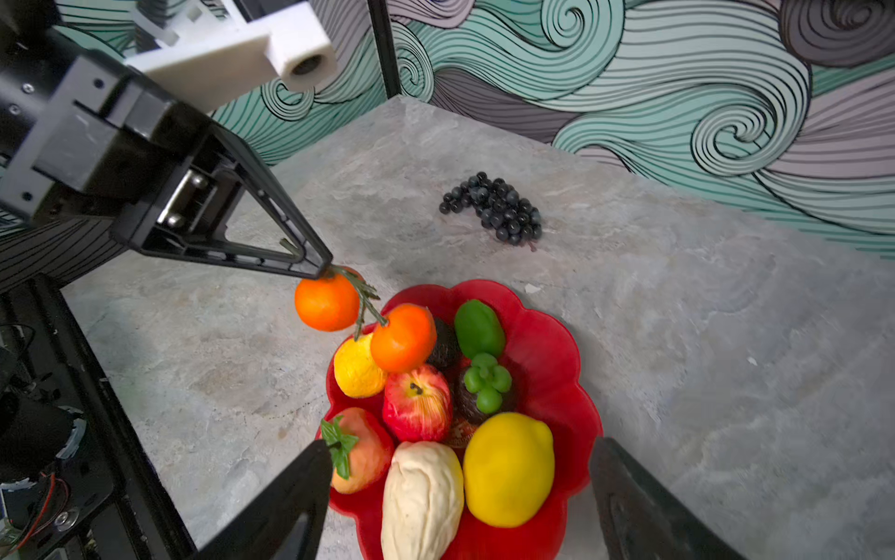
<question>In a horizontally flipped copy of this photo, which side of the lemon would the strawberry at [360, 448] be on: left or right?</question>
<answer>right</answer>
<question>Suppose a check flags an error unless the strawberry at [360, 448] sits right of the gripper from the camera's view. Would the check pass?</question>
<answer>no</answer>
